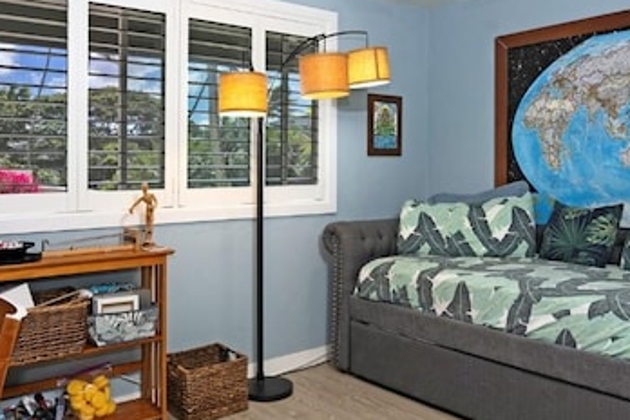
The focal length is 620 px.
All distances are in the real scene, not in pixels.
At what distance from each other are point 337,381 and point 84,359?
1.43 meters

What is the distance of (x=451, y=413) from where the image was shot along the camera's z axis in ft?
10.4

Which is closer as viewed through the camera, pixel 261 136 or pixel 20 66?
pixel 20 66

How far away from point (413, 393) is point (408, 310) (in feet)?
1.42

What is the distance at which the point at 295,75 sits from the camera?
3874 mm

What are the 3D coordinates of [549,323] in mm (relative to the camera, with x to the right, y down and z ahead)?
(1005, 486, 2708)

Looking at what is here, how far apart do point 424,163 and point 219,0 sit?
6.39 feet

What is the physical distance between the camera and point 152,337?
9.42ft

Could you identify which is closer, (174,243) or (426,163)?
(174,243)

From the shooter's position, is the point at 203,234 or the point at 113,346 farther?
the point at 203,234

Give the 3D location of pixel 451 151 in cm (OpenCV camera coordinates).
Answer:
(96, -42, 441)

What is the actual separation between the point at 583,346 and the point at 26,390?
244 centimetres

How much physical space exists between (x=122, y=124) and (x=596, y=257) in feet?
8.32

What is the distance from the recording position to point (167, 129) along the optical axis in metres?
3.29

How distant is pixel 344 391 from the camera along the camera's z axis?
11.4 feet

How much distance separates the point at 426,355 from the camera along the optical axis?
321 cm

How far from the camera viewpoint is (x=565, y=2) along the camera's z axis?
3.73 m

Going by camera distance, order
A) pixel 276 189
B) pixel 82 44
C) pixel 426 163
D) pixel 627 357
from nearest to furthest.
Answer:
pixel 627 357
pixel 82 44
pixel 276 189
pixel 426 163

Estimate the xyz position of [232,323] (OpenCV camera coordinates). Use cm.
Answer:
(-48, 66, 359)

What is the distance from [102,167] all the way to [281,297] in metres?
1.36

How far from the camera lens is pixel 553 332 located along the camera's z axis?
8.84 feet

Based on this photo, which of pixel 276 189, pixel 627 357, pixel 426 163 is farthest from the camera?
pixel 426 163

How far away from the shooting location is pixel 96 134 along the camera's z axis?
3061 mm
